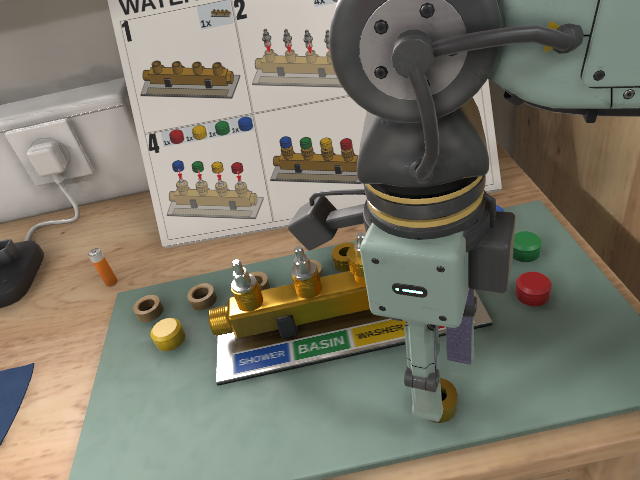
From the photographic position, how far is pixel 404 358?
447mm

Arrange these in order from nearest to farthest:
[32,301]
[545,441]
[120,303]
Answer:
[545,441] < [120,303] < [32,301]

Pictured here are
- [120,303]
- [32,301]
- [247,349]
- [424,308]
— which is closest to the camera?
[424,308]

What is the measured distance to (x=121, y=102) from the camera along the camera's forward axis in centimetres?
67.9

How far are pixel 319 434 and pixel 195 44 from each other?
1.493 ft

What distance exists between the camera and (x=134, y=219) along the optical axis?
2.345 feet

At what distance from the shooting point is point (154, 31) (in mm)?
605

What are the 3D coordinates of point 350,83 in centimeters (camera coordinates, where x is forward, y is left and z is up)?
(21.4, -1.3, 6.5)

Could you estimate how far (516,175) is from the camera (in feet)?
2.100

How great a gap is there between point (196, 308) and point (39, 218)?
37.8 cm

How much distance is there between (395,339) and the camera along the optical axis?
45.8 cm

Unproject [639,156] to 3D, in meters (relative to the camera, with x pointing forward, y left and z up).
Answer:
(0.576, -0.356, 0.093)

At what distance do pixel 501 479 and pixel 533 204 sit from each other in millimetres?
313

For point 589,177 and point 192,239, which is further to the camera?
point 589,177

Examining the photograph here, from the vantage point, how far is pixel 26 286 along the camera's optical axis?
62.3 centimetres

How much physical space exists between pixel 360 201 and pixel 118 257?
31.2 centimetres

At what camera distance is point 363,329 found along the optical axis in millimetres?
473

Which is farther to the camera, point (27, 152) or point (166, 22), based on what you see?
point (27, 152)

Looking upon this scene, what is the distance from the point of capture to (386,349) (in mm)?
458

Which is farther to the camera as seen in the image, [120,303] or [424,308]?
[120,303]

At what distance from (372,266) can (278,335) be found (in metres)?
0.235

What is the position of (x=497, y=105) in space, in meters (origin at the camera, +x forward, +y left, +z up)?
(0.872, -0.300, 0.227)

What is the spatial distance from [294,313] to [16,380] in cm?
29.2
